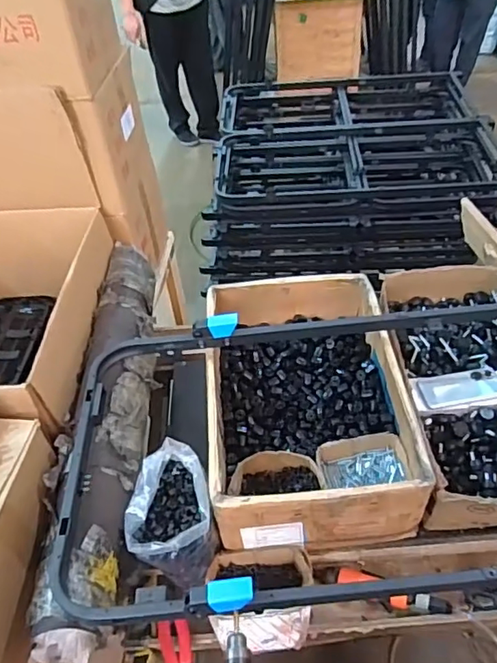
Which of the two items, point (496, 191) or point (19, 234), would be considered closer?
point (19, 234)

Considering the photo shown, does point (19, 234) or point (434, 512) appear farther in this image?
point (19, 234)

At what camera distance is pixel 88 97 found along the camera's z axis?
3.604 ft

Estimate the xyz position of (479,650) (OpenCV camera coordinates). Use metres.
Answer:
(0.584, 0.805, 1.290)

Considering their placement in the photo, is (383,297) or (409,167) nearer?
(383,297)

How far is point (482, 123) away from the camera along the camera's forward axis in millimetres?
2188

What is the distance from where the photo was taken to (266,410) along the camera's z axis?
1.064 m

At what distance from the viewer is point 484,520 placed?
0.857 meters

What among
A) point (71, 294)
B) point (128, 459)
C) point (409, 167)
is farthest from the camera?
point (409, 167)

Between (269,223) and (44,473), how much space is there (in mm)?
1296

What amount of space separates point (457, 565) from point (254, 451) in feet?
1.359

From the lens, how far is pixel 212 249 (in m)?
2.264

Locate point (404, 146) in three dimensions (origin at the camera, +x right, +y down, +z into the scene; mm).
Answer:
(712, -840, 2482)

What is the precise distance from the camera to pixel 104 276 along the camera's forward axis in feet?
4.012

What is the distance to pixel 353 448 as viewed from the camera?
987mm

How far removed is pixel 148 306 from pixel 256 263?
95.6cm

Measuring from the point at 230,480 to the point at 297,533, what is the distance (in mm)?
155

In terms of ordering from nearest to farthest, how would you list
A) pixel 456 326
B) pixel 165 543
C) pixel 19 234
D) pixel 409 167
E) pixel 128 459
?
pixel 165 543 < pixel 128 459 < pixel 456 326 < pixel 19 234 < pixel 409 167

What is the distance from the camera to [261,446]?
3.380ft

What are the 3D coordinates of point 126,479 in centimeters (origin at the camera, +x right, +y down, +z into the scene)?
(-20.0, 24.2, 88.0)

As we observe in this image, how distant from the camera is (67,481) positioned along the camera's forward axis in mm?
811

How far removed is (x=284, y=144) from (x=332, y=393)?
59.93 inches

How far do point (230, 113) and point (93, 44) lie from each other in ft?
4.452
